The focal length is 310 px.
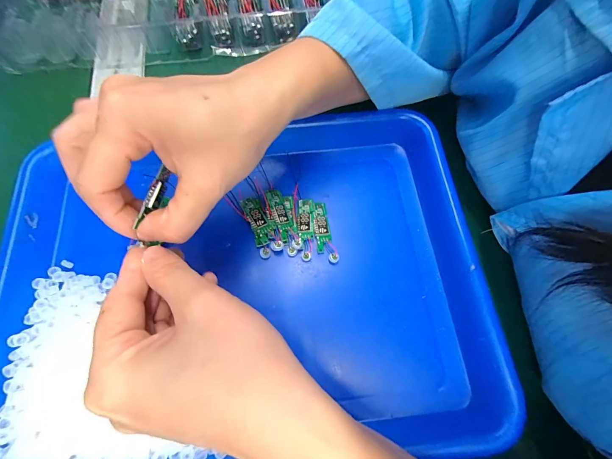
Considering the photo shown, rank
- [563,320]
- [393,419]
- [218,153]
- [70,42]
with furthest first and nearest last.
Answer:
[70,42]
[393,419]
[563,320]
[218,153]

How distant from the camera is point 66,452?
0.589 ft

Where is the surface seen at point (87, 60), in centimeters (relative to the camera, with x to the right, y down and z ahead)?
(-22.0, -17.0, 31.0)

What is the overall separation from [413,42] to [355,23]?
62 millimetres

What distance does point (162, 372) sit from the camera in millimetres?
114

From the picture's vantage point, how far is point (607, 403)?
147mm

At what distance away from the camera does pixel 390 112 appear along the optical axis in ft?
0.85

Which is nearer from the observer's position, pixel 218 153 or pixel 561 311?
pixel 218 153

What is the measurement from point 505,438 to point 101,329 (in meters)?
0.22

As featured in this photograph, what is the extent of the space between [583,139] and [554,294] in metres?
0.09

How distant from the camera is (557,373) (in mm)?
179

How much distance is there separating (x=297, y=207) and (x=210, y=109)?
11.7cm

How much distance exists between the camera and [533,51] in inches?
6.74

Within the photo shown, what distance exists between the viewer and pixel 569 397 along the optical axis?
0.17 meters

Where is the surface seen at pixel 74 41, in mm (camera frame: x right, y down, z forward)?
(-225, -183, 300)

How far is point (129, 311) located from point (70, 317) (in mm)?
112

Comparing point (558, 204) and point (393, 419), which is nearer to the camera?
point (558, 204)

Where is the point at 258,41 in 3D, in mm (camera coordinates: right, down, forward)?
(-49, -196, 319)

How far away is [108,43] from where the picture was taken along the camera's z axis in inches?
11.98

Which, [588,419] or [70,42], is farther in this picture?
[70,42]

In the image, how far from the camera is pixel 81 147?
162 millimetres

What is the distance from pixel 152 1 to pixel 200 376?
41.1 centimetres

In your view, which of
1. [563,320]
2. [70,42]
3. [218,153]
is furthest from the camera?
[70,42]
